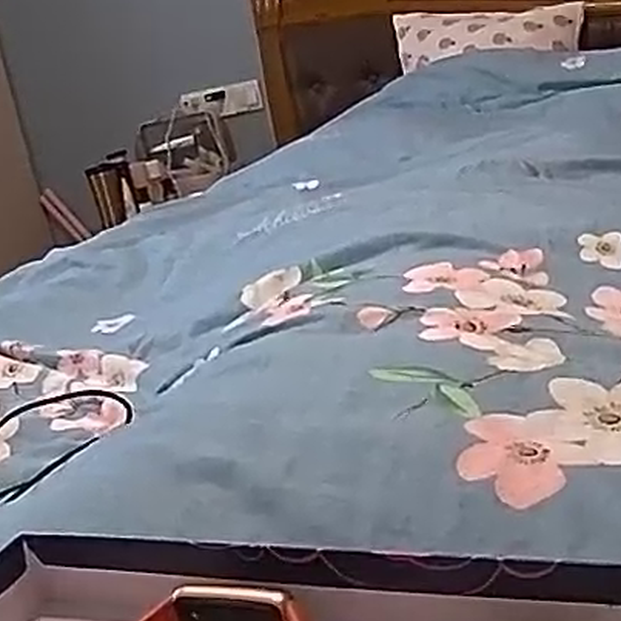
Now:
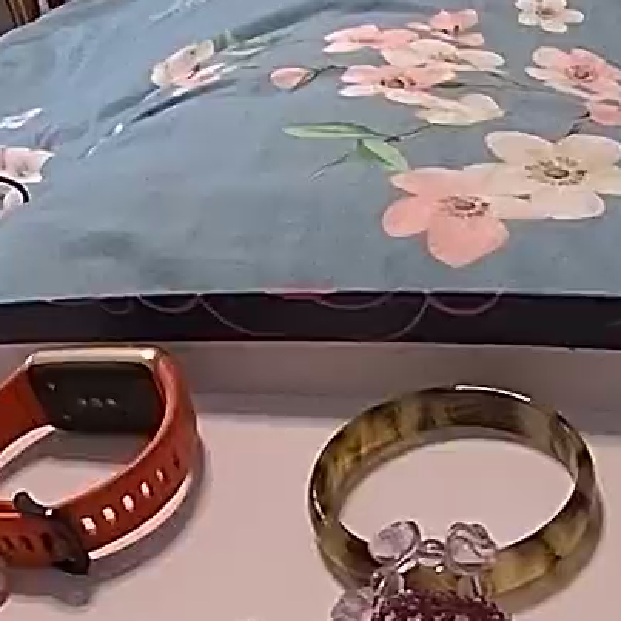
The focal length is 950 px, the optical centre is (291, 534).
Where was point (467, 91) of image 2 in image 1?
[532, 336]
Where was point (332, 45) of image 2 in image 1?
[411, 284]
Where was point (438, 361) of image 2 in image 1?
[506, 612]
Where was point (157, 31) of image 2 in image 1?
[246, 250]
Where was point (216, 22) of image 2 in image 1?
[302, 248]
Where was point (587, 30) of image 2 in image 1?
out of view
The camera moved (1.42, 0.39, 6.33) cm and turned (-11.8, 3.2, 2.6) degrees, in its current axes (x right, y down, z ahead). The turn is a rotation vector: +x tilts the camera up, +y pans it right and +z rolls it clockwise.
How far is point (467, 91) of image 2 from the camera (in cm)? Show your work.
Same point in image 1: (532, 336)
Lens distortion: too large to triangulate
Depth: about 54.5 cm
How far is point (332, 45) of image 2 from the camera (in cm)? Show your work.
Same point in image 1: (411, 284)
Lens distortion: too large to triangulate
Depth: about 63.7 cm
